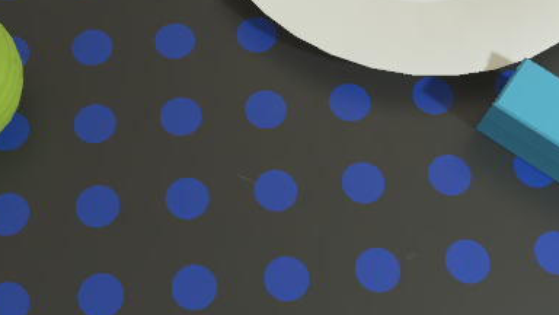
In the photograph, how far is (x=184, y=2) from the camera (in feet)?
1.389

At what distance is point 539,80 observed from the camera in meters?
0.386

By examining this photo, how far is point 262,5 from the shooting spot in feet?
1.329

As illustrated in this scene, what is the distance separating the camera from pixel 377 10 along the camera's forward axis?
16.51 inches

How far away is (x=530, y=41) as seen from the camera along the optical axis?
1.341 feet

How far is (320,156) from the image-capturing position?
1.310ft
